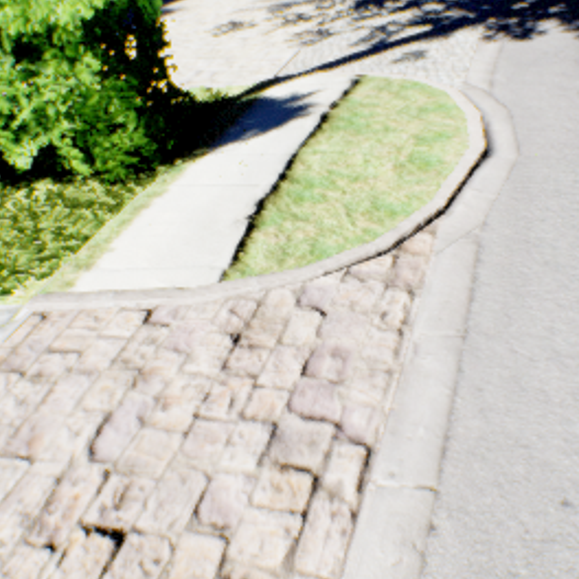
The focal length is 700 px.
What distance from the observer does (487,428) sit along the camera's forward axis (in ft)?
13.4

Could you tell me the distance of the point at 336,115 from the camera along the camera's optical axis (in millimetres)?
8812

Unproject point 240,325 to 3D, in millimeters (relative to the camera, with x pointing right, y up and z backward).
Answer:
(-364, -255, -5357)

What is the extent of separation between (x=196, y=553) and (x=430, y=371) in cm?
183

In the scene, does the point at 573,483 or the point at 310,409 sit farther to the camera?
the point at 310,409

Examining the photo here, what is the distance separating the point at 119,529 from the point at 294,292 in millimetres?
2309

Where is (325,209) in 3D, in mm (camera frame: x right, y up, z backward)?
(353, 782, -6640)

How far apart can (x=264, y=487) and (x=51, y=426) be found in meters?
1.63

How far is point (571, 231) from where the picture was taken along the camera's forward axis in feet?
18.8

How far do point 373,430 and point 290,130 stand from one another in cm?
524

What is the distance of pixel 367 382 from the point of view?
4.59 meters

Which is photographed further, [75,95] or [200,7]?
[200,7]

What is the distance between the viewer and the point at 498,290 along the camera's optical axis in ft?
17.1

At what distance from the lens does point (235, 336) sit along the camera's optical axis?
525 cm

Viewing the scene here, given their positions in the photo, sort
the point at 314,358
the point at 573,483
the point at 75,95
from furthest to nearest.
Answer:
1. the point at 75,95
2. the point at 314,358
3. the point at 573,483

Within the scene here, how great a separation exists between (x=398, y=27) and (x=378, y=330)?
8.91 metres

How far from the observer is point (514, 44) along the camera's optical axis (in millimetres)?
10416

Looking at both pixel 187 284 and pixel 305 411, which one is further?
pixel 187 284

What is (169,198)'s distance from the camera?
7.47 metres

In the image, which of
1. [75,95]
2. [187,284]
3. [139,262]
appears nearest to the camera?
[187,284]

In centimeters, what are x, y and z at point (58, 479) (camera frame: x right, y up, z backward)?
(-137, -112, -435)

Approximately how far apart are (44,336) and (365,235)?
2776 millimetres

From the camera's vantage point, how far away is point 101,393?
4969 millimetres
